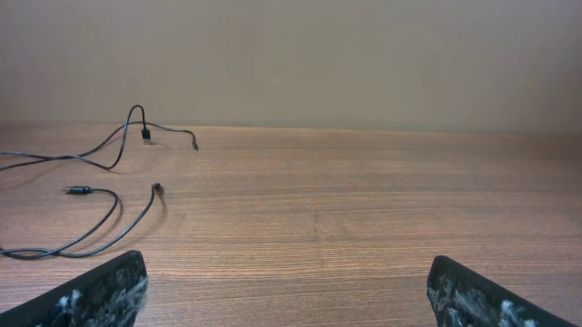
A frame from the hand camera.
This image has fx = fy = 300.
Q1. How far past the fingertips, in the pointing direction, is the small plug at 74,190? Roughly is fine.
A1. 0.27 m

Q2. Tell me if the small plug at 74,190 is further right than the fingers. Answer yes or no.
A2. no

